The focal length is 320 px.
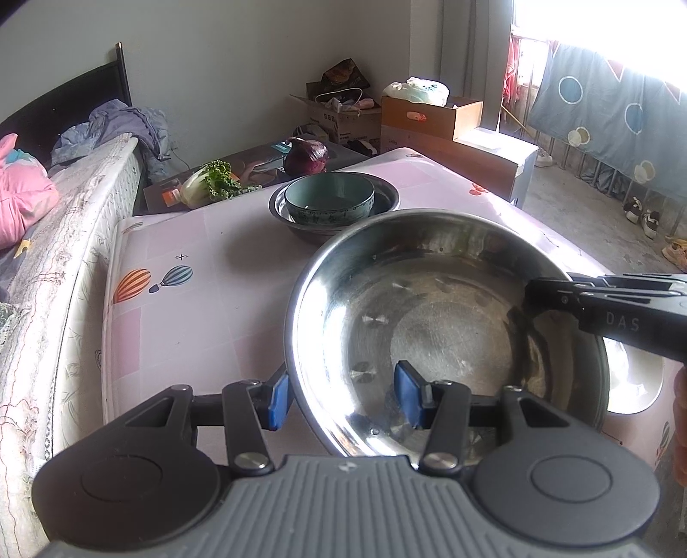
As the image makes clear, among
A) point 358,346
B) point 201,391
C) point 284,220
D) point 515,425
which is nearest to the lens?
point 515,425

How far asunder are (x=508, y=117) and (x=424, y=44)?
4.432 ft

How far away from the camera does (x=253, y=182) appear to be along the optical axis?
0.689 meters

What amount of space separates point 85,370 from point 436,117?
45.97 inches

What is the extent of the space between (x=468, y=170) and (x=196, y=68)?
1.482 metres

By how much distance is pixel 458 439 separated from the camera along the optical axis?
6.7 cm

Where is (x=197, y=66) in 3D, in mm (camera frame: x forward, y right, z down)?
(1272, -796, -1206)

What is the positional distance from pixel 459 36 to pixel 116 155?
158.3 centimetres

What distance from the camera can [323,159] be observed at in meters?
0.644

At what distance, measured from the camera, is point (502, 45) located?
3.295 feet

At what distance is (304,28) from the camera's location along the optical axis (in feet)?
4.458

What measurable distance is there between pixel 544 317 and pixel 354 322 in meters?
0.122

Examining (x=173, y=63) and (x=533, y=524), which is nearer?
(x=533, y=524)

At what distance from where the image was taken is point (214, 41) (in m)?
1.219

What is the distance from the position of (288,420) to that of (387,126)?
1.155 meters

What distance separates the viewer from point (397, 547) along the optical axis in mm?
37

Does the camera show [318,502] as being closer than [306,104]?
Yes

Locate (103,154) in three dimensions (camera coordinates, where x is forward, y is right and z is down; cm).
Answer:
(78.5, -82.6, -46.4)

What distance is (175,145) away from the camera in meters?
1.497

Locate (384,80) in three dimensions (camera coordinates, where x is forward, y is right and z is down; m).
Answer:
(1.439, 0.208, -1.129)

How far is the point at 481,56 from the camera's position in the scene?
1.128 metres

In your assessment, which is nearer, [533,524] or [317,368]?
[533,524]

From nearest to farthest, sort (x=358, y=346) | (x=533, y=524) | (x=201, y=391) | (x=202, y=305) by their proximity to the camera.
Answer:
(x=533, y=524)
(x=358, y=346)
(x=201, y=391)
(x=202, y=305)
